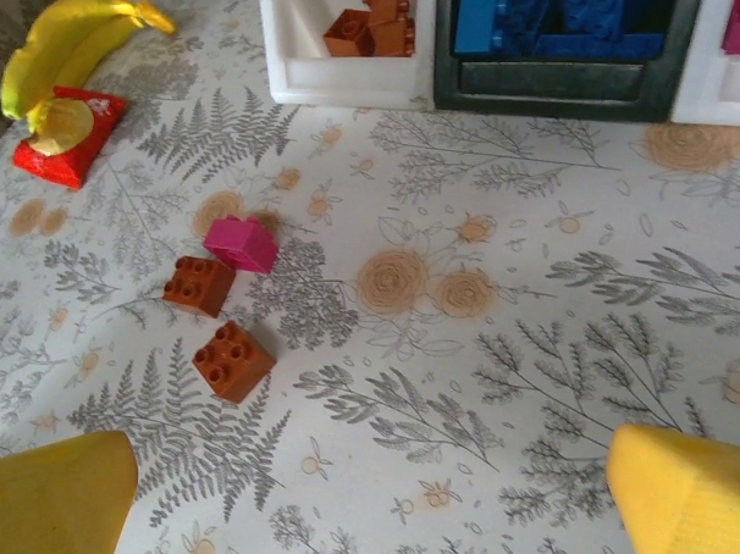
- Estimate the camera's range to the surface at (20, 381).
- Approx. 33.1 cm.
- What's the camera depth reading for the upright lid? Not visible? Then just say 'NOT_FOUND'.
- NOT_FOUND
- 20 cm: is the red-and-yellow square toy farther than that from the camera? Not visible? Then just say 'NOT_FOUND'.
- Yep.
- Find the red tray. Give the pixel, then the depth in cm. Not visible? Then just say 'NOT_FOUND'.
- NOT_FOUND
- Where along the depth axis is the surface at (291, 511), counting from the camera?
- Approx. 22.8 cm.
